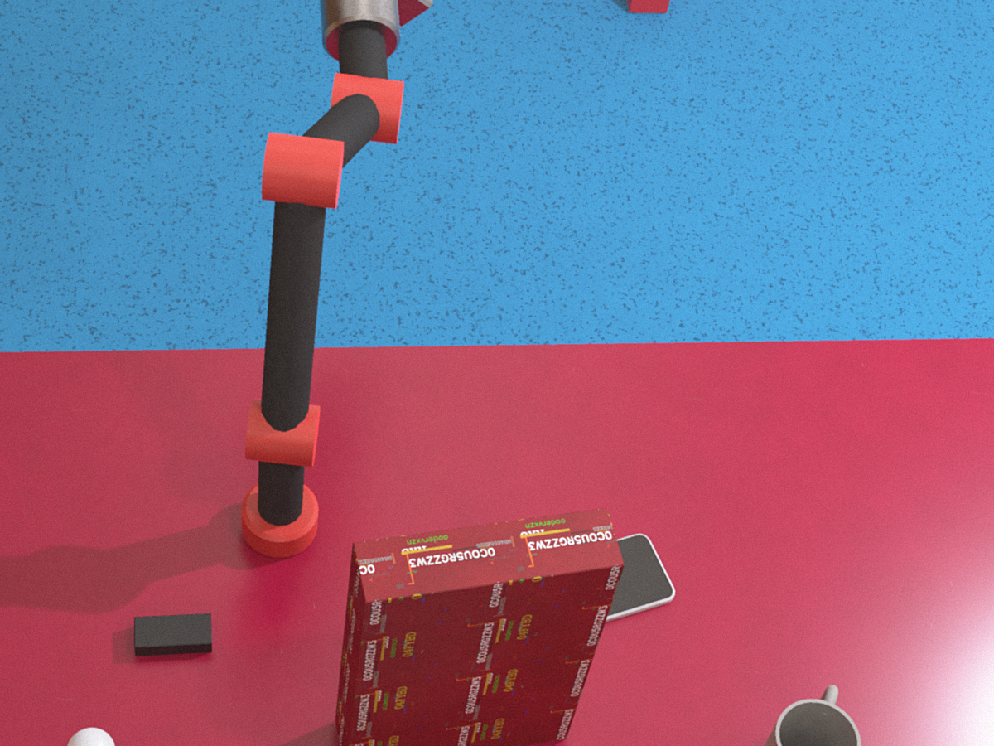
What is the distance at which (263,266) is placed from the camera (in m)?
2.71

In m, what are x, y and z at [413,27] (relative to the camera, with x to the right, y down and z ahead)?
(-0.136, -0.563, 3.036)

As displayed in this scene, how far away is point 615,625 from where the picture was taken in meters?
1.68

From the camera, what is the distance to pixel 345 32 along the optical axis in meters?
1.57

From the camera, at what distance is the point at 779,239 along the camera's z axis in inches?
112.42

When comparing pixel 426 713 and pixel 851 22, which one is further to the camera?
pixel 851 22

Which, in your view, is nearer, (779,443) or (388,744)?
(388,744)

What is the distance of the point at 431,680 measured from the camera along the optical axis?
4.783ft

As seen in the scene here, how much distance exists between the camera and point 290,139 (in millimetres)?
1416

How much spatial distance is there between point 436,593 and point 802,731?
1.394 feet

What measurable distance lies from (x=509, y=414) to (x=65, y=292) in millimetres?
1054

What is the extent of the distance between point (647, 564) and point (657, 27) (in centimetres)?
158.2

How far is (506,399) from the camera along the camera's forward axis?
1818 mm

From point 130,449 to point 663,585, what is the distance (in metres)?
0.51

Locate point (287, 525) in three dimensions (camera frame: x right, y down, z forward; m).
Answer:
(-0.188, 0.136, 1.666)

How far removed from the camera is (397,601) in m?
1.34
